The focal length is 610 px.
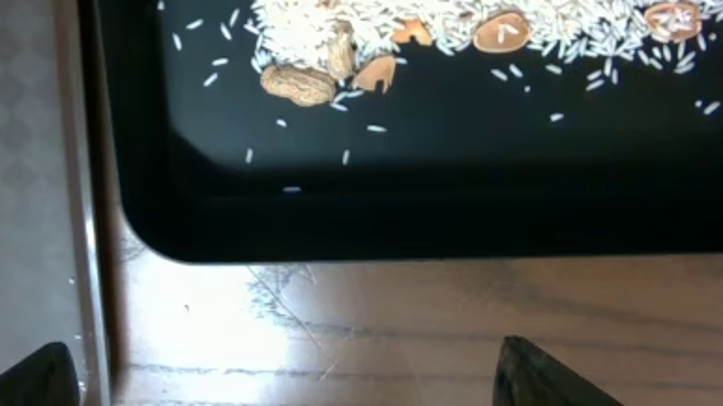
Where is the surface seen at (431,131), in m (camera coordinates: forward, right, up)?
(0.237, 0.026, 0.027)

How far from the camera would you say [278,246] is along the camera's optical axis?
21.7 cm

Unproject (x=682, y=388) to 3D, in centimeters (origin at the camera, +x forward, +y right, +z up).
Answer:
(29.1, 13.8, -8.0)

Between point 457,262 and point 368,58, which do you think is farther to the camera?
point 457,262

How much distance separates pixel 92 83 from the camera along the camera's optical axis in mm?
219

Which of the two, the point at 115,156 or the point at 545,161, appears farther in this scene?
the point at 545,161

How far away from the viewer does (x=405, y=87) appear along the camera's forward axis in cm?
23.0

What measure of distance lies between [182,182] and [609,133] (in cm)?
16.5

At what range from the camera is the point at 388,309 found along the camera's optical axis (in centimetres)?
26.7

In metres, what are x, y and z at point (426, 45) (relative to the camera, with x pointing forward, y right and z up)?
(0.224, 0.023, 0.057)

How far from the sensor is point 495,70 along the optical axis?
0.230m

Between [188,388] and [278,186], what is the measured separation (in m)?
0.107

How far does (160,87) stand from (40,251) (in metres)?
0.089

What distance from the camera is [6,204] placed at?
23.2 centimetres

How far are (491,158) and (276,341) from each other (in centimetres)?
12.0

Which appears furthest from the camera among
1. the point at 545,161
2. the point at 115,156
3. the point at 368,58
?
the point at 545,161

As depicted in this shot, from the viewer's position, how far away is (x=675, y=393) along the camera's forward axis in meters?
0.292

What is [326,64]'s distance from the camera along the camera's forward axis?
0.224m

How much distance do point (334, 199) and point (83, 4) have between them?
0.395ft

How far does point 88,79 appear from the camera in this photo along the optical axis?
21.8 cm

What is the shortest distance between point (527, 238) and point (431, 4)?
0.090 m

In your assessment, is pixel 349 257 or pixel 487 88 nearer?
pixel 349 257

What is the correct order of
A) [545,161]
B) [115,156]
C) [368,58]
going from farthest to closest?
[545,161], [368,58], [115,156]
